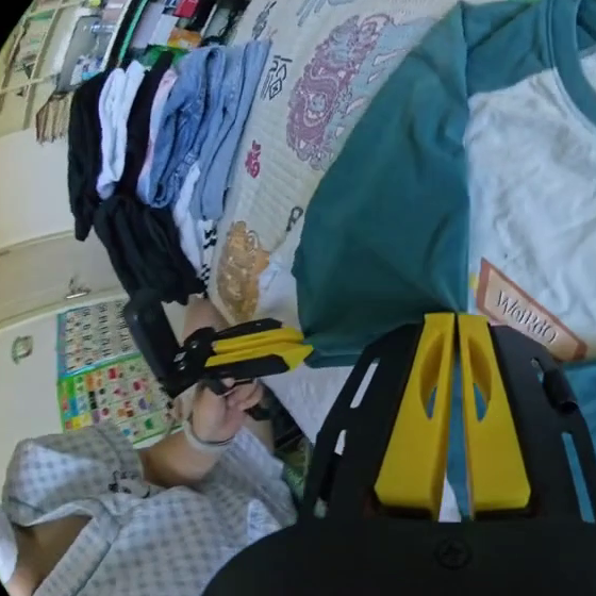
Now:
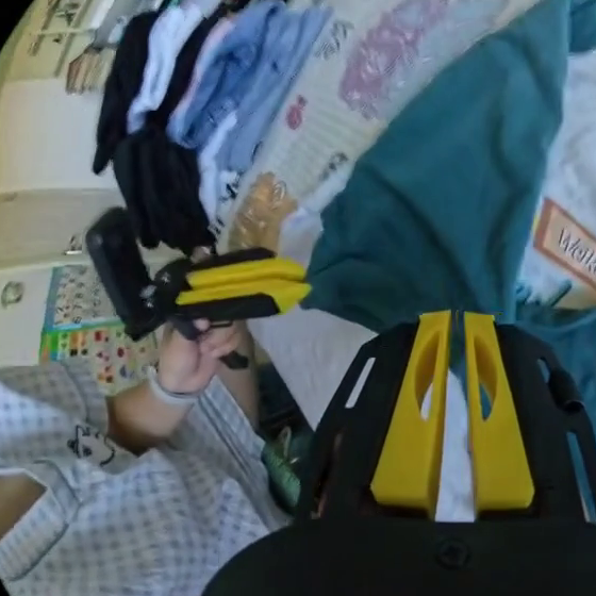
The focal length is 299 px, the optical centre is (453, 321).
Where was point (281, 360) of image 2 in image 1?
[283, 396]
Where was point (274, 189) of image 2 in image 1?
[247, 239]
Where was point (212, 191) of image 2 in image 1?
[193, 240]
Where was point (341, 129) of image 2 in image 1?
[294, 179]
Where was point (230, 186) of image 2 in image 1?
[208, 234]
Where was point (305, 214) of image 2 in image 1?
[278, 269]
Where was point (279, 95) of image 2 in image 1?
[235, 140]
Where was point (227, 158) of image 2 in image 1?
[199, 207]
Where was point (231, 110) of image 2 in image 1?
[193, 162]
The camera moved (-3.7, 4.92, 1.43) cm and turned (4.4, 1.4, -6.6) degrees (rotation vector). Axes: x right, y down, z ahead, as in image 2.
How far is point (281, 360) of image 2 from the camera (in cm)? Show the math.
Match in image 1: (283, 396)
Lens distortion: too large to triangulate
Depth by eye ≈ 30.9 cm
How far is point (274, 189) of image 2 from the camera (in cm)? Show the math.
Match in image 1: (247, 239)
Lens distortion: too large to triangulate
Depth by eye ≈ 29.9 cm
